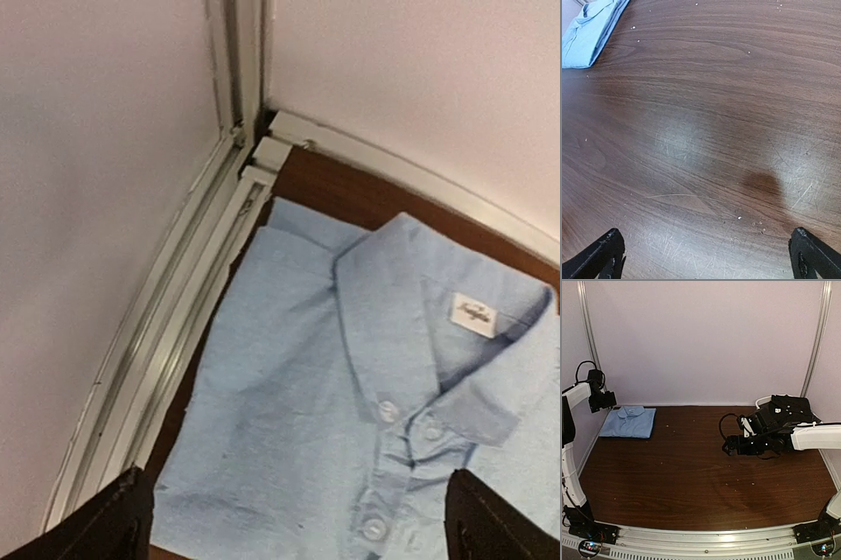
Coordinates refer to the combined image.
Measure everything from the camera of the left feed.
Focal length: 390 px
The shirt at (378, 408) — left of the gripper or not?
no
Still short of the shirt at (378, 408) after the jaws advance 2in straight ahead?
yes
